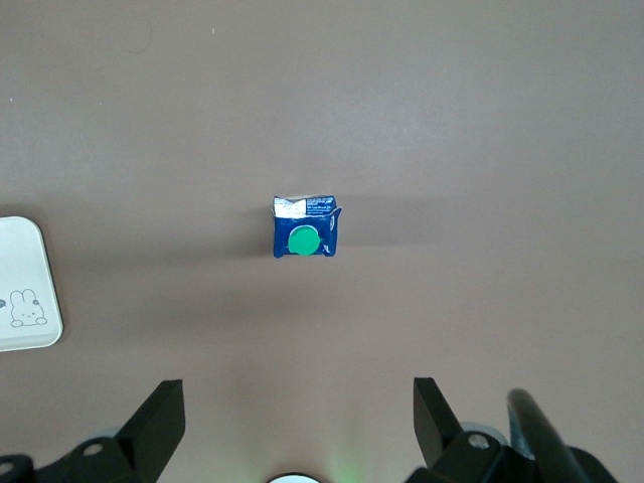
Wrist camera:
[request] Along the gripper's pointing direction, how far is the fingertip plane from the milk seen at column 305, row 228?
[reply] 0.260 metres
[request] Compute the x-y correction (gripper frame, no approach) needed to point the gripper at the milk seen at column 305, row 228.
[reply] left by 0.007 metres and up by 0.045 metres
